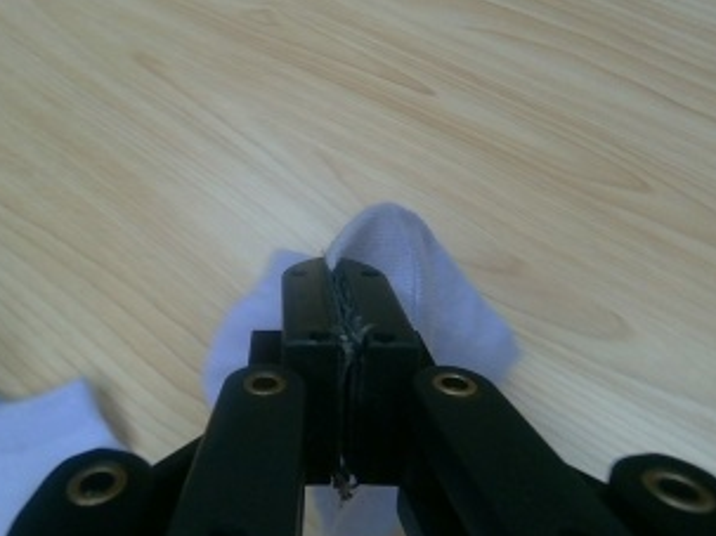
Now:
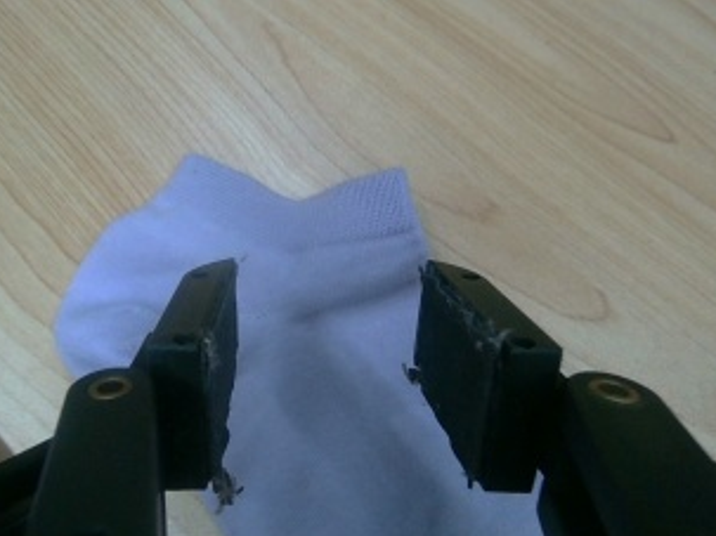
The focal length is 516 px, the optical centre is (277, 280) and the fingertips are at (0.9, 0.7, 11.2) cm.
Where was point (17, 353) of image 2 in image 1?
[183, 423]
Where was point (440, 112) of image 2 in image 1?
[463, 196]
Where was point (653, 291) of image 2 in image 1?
[658, 308]
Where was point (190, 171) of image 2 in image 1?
[281, 262]
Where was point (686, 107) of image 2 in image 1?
[654, 162]
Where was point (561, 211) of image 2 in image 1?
[571, 256]
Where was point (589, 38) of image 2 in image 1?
[567, 123]
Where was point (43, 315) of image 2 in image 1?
[195, 392]
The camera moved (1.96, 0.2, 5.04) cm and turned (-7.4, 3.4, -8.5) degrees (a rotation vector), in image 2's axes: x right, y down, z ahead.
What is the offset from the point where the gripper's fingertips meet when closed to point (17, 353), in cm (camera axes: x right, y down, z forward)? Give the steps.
Match in image 1: (183, 423)
Lens distortion: small
Without the rotation = (183, 423) rotated by (7.4, -3.4, 8.5) degrees = (139, 338)
Parallax in x = 139 − 17 = 122 px
Pixels from centre = 139 − 277 = -138 px
Depth = (focal length × move right − pixels from centre × move ahead) / parallax = (516 × 1.96 − (-138) × 5.04) / 122 = (1011.36 − (-695.52)) / 122 = 1706.88 / 122 = 14.0 cm
Right of the camera = (x − centre x) × depth / focal length = (17 − 277) × 14.0 / 516 = -7.1 cm
Down from the camera = (y − centre y) × depth / focal length = (353 − 280) × 14.0 / 516 = 2.0 cm
Offset = (right, down, depth) − fingertips = (-7.1, 2.0, 14.0) − (0.9, 0.7, 11.2) = (-8.0, 1.3, 2.8) cm
Between the fingers? no
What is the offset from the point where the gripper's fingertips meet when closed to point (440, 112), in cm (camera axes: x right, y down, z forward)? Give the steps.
Match in image 1: (463, 196)
Lens distortion: small
Without the rotation = (463, 196) rotated by (7.4, -3.4, 8.5) degrees = (449, 155)
Parallax in y = 155 − 112 = 43 px
Pixels from centre = 155 − 280 = -125 px
Depth = (focal length × move down − pixels from centre × move ahead) / parallax = (516 × 0.2 − (-125) × 5.04) / 43 = (103.2 − (-630)) / 43 = 733.2 / 43 = 17.1 cm
Right of the camera = (x − centre x) × depth / focal length = (440 − 277) × 17.1 / 516 = 5.4 cm
Down from the camera = (y − centre y) × depth / focal length = (112 − 280) × 17.1 / 516 = -5.6 cm
Offset = (right, down, depth) − fingertips = (5.4, -5.6, 17.1) − (0.9, 0.7, 11.2) = (4.5, -6.3, 5.9) cm
Between the fingers? no
